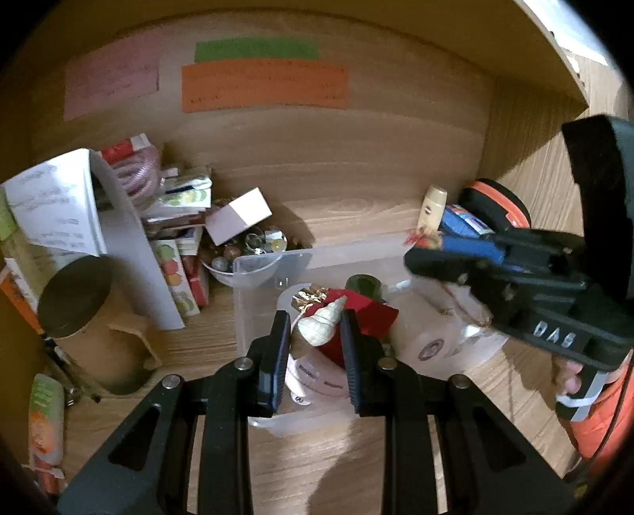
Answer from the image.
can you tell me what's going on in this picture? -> a black two-jaw gripper is reaching towards a clear plastic bin of mixed items on a wooden surface, with a mug, papers and a bowl of small things to the left and another black device held at the right.
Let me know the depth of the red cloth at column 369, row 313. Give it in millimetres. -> about 212 mm
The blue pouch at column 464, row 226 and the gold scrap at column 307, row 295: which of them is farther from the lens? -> the blue pouch
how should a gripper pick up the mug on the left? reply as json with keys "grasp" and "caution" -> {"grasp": "close the jaws on the handle or around the body and lift it straight up", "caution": "keep it upright in case there's something inside, and don't knock the papers next to it"}
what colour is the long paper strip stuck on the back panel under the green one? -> it's orange.
